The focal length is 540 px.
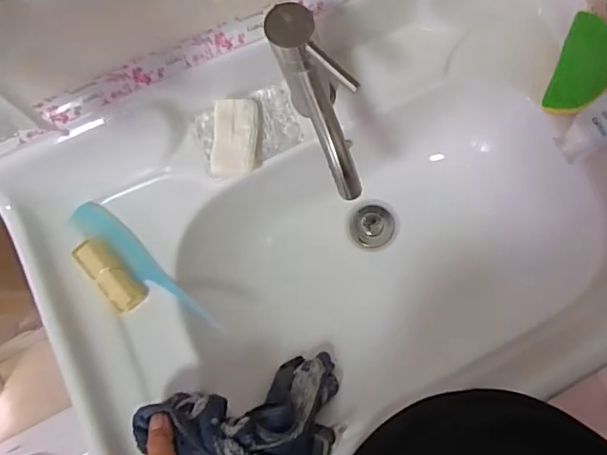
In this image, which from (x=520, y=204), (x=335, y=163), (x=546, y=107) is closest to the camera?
(x=335, y=163)

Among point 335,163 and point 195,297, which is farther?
point 195,297

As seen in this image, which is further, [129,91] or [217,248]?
[217,248]

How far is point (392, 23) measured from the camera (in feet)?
1.936

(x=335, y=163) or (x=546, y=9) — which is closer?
(x=335, y=163)

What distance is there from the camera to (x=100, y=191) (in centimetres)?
65.0

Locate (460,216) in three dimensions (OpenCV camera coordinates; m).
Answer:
(0.209, -0.015, 0.689)

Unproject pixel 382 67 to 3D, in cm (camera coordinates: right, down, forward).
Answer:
(9.5, -18.9, 61.6)

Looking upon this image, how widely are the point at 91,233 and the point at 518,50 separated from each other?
1.756 ft

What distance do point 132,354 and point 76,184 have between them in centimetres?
19.3

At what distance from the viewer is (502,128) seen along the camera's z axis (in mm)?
632

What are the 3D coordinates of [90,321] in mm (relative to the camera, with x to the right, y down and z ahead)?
(-213, 94, 613)

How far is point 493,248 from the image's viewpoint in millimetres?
666

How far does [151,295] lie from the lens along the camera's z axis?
63.5 cm

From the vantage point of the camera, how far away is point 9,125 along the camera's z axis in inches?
16.12

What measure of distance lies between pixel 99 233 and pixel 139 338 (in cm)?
12.2

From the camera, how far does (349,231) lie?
734 mm

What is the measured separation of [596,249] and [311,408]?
36.0 cm

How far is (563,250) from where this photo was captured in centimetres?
60.3

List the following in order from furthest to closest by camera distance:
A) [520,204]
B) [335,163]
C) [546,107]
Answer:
[520,204] > [546,107] > [335,163]

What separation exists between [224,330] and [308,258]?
0.457 ft

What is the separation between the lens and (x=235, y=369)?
0.641 m

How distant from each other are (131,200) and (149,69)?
22.4cm
